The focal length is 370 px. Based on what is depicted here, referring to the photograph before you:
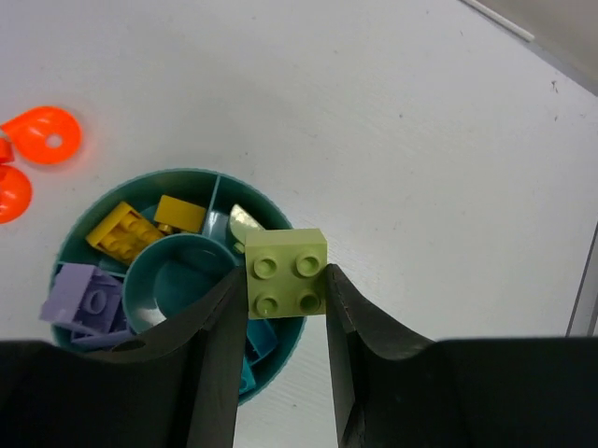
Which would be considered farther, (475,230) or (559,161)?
(559,161)

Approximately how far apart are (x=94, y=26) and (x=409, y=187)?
32.4cm

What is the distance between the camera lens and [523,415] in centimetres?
3.0

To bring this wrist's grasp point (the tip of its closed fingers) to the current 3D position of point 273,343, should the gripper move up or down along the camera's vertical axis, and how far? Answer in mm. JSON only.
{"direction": "down", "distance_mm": 60}

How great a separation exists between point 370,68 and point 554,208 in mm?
255

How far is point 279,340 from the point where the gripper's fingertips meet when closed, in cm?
11.5

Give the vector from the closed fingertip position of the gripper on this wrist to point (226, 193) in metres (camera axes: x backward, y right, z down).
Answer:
(-0.097, -0.044, -0.041)

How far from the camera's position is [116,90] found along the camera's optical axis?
0.318 metres

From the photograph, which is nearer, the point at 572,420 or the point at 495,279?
the point at 572,420

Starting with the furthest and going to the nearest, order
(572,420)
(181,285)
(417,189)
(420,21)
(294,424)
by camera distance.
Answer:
(420,21)
(417,189)
(294,424)
(181,285)
(572,420)

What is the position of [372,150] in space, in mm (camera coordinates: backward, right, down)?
(-364, 70, -75)

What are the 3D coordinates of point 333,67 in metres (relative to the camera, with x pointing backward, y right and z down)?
(-0.368, 0.032, -0.159)

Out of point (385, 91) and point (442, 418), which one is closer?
point (442, 418)

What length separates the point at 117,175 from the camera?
30.8 cm

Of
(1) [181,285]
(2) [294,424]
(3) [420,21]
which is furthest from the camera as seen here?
(3) [420,21]

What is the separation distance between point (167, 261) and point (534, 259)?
1.201 ft

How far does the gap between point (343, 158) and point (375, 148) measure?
3.5 centimetres

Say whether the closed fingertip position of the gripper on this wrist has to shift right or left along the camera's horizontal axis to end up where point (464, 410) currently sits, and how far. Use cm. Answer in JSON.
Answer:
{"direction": "right", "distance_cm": 2.0}

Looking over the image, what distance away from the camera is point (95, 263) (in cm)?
23.3

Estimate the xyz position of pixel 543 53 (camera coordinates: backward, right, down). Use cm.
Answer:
(-44.2, 29.4, -21.0)

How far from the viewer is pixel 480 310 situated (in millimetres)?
365

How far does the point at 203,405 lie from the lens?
78mm

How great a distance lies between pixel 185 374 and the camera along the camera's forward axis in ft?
0.220

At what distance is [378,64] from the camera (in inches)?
14.97

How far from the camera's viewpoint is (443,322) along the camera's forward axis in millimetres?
354

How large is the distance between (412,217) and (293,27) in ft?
0.728

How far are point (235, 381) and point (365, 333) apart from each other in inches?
2.13
